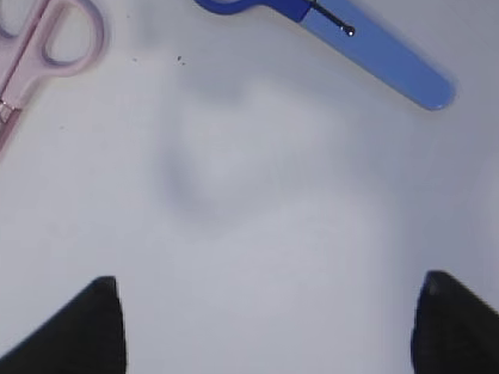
Straight-line range from the fingertips to the blue scissors at (321,11): 145 mm.
